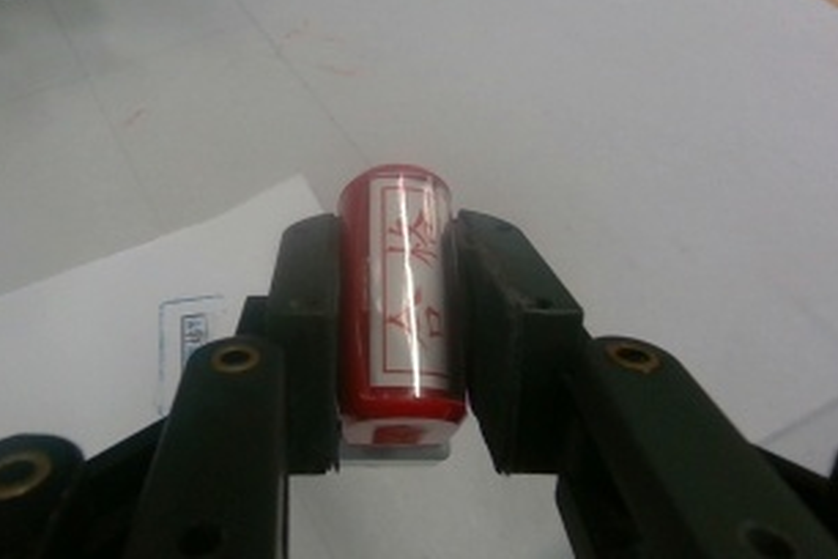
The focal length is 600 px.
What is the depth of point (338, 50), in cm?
30.9
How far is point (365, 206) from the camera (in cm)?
10.1
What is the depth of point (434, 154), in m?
0.27
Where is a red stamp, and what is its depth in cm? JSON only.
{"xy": [395, 300], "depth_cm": 9.1}
